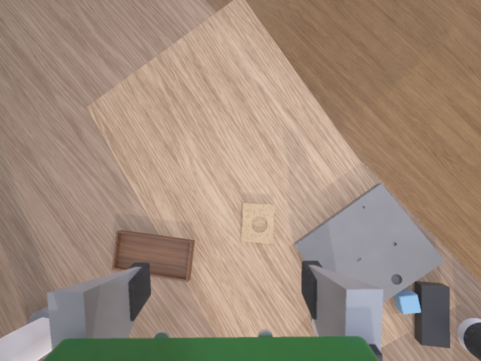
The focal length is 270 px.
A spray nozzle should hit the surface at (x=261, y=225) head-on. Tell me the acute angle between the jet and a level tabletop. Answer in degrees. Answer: 90 deg
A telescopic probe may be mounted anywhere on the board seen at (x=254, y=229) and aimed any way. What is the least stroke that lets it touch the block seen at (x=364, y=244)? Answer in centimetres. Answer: 3.5 cm
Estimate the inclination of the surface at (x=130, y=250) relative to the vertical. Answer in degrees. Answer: 90 deg
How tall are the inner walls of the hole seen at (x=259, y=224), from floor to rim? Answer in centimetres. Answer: 0.5 cm
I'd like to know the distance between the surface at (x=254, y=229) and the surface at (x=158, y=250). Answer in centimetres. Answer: 18.3 cm
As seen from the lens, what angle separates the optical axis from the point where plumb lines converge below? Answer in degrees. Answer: 9 deg
